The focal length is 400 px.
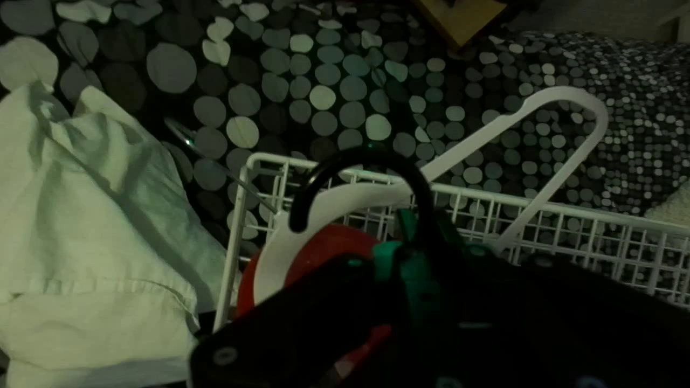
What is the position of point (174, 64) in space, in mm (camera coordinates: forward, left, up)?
(649, 284, 216)

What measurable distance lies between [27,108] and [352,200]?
45.9 cm

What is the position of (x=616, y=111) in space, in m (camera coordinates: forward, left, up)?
(0.668, -0.453, 0.143)

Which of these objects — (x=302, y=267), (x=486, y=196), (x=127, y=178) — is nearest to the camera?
(x=302, y=267)

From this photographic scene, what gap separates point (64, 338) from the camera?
381 millimetres

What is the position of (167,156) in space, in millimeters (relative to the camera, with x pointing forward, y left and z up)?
(617, 282, 61)

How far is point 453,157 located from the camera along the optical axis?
0.269m

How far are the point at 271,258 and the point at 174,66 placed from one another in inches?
20.93

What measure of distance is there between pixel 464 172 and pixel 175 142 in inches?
18.87

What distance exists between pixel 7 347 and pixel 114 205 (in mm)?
163

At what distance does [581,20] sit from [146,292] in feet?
5.396

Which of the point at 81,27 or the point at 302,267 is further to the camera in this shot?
the point at 81,27

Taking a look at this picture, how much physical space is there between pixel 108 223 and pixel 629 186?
76.3 centimetres

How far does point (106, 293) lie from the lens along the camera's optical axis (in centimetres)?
39.5

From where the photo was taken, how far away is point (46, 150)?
1.483 ft

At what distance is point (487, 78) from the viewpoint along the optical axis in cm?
66.4

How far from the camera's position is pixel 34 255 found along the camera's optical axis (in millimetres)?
394

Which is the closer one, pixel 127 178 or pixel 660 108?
pixel 127 178

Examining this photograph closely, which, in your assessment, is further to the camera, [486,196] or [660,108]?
[660,108]

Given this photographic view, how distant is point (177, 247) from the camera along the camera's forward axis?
482mm

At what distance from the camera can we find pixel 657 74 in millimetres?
704

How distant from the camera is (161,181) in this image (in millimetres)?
564

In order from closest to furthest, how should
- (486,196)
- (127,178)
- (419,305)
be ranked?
(419,305) < (486,196) < (127,178)
